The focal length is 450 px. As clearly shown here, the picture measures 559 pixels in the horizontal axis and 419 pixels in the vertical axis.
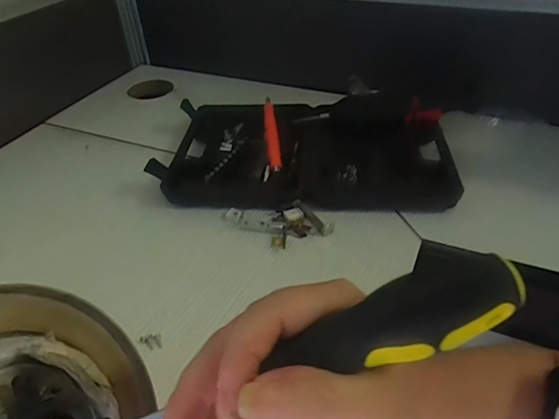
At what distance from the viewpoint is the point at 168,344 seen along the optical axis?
14.93 inches

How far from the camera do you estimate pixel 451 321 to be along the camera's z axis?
15.9 centimetres

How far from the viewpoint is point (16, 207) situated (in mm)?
548

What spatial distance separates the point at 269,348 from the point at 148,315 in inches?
10.66

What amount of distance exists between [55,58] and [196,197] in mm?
498

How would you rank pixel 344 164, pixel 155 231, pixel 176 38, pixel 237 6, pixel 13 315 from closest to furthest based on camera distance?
pixel 13 315 < pixel 155 231 < pixel 344 164 < pixel 237 6 < pixel 176 38

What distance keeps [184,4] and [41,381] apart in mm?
730

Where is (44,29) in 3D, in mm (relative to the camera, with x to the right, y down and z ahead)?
(-412, -316, 782)

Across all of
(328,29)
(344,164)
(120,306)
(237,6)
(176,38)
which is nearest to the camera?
(120,306)

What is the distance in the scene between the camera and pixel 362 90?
0.69 m

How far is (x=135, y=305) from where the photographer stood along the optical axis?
41.5 cm

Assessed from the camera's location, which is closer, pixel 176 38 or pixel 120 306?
pixel 120 306

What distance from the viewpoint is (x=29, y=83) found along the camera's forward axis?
80.8cm

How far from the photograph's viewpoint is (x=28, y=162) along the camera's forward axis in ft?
2.02

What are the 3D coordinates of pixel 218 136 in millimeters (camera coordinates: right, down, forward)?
(-84, -100, 614)

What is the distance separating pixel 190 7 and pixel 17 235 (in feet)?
1.65

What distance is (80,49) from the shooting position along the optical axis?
2.715 feet

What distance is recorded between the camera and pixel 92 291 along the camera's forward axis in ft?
1.42

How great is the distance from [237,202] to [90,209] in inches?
7.27

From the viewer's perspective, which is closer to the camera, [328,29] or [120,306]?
[120,306]

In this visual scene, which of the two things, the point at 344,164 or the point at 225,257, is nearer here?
the point at 225,257

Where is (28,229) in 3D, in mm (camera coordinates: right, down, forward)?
(-293, 24, 520)

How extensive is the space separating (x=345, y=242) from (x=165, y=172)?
9.02 inches
